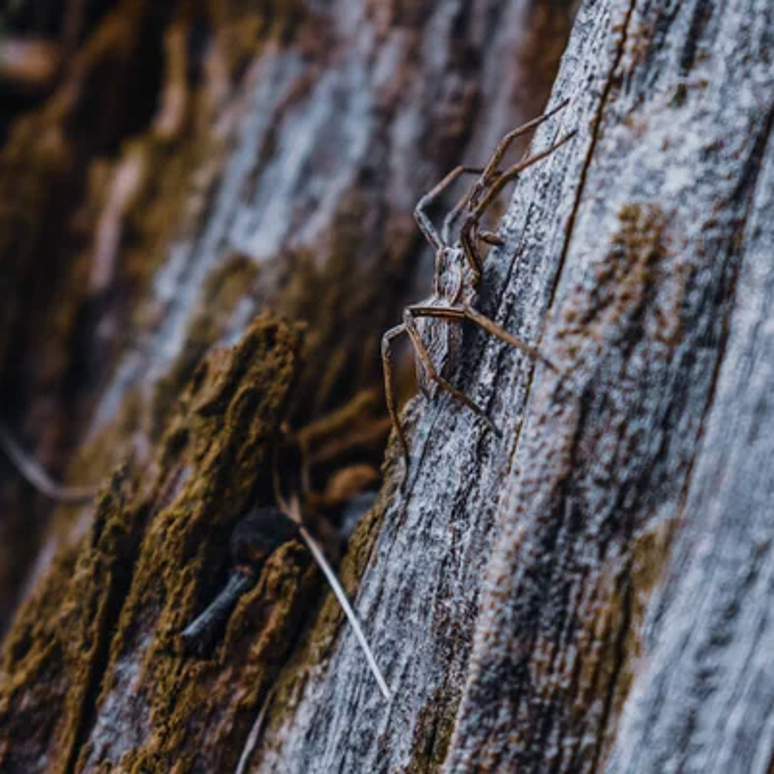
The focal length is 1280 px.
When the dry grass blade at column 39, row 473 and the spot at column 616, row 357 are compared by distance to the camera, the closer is the spot at column 616, row 357.
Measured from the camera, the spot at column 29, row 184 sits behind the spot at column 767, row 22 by 78 millimeters.
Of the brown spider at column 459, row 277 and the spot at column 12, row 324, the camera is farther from the spot at column 12, row 324.
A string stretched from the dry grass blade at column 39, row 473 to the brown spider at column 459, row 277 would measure 78 millimeters.
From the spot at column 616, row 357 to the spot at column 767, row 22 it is 26 millimeters.
